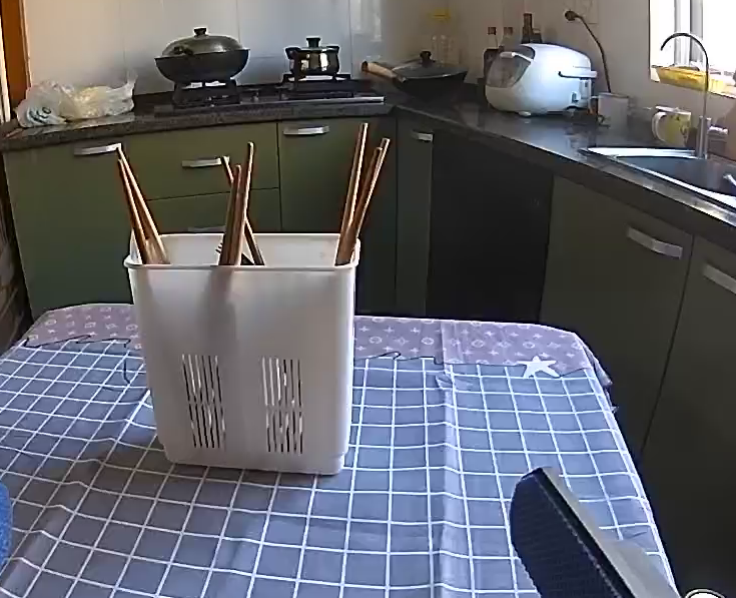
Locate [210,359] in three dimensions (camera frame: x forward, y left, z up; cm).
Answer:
(37.8, 9.8, -3.8)

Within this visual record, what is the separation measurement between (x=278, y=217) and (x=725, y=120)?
1.36m

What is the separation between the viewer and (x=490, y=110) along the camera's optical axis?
5.715ft

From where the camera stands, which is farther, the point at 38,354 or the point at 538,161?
the point at 538,161

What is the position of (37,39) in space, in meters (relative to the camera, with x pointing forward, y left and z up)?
(1.925, 1.195, 0.996)

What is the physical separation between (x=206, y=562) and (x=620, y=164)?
3.352 feet

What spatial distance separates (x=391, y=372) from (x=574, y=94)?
1.42m

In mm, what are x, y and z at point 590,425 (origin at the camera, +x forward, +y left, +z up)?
(477, -185, -100)

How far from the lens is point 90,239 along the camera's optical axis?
1.80m

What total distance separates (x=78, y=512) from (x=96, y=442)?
0.270 ft

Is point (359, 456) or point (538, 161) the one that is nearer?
point (359, 456)

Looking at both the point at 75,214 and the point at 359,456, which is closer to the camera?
the point at 359,456

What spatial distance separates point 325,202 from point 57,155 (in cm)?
86.7

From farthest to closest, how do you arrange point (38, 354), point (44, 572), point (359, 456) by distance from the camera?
point (38, 354) → point (359, 456) → point (44, 572)

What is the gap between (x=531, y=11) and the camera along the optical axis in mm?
1967

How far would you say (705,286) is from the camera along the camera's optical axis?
82.4 cm

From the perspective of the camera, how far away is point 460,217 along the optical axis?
64.27 inches

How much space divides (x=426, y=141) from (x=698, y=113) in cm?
78.9

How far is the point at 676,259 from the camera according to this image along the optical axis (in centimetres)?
88.1

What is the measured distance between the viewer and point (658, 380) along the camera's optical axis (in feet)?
3.11

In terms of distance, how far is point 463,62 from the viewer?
2308mm

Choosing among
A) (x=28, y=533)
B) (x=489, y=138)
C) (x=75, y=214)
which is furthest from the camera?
(x=75, y=214)

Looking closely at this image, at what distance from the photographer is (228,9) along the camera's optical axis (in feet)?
6.99
